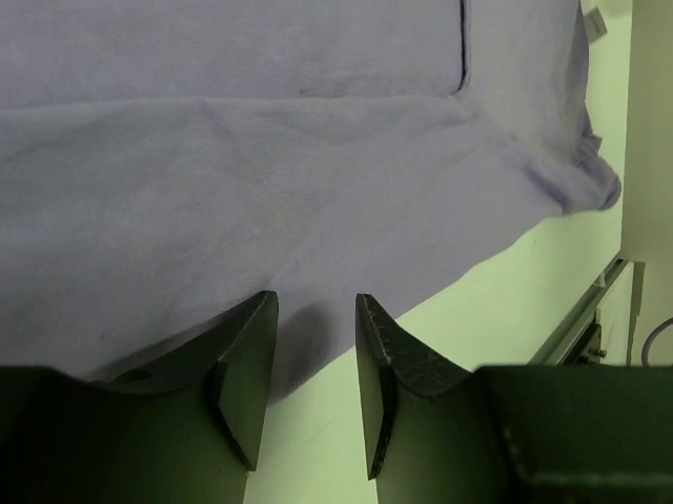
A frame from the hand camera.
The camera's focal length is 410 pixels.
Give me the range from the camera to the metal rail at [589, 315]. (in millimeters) ~494 mm
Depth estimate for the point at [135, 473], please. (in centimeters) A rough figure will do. ~5 cm
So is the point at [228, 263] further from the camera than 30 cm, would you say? no
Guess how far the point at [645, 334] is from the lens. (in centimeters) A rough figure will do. ~68 cm
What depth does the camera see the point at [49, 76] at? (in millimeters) ~100 mm
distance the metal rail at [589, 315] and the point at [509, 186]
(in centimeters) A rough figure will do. ~30 cm
